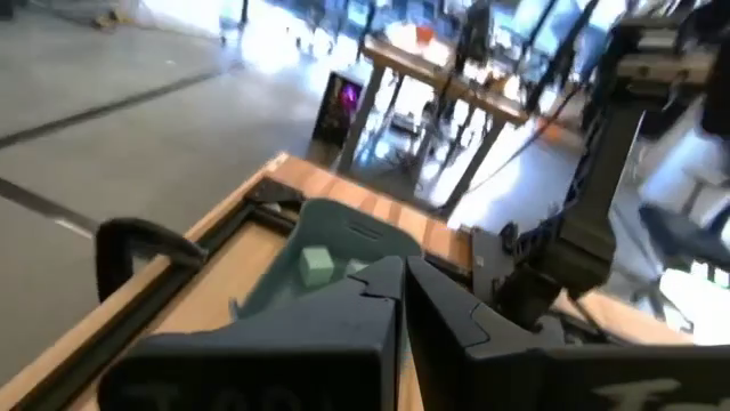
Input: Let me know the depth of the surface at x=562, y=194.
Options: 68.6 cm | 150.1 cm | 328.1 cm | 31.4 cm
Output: 328.1 cm
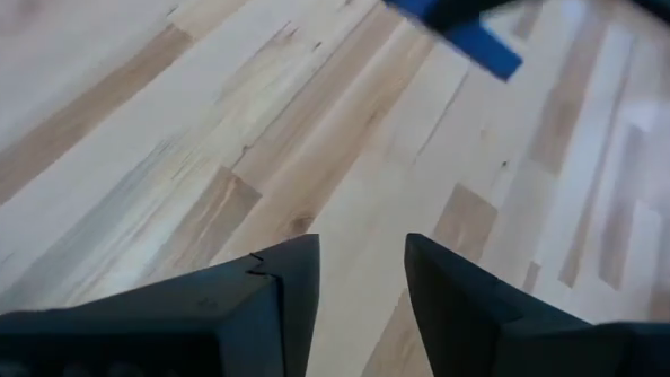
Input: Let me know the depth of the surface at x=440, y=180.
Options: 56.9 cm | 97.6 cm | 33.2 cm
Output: 33.2 cm
